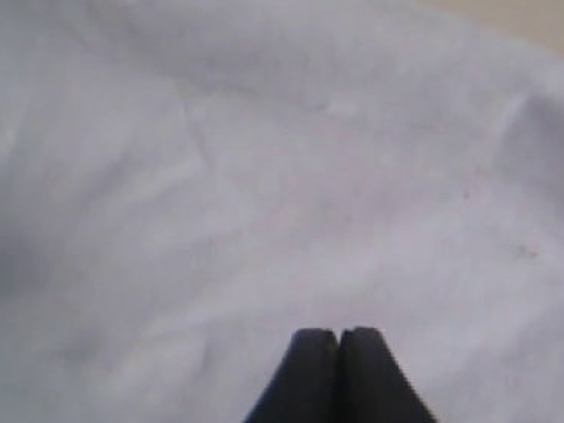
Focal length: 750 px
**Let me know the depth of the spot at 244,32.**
Around 6.7 in

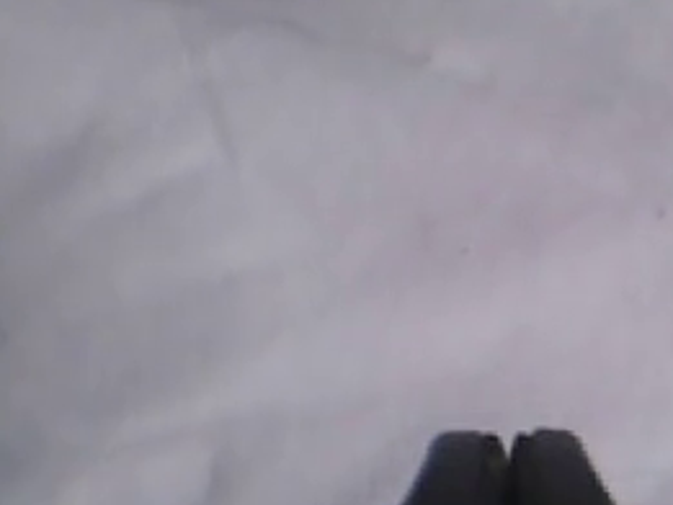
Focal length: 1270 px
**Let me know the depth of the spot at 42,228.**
Around 6.6 in

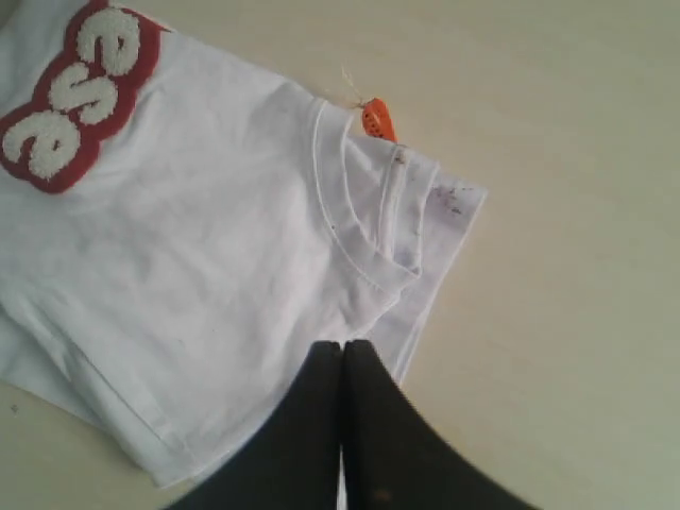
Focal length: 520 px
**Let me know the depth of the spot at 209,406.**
Around 11.4 in

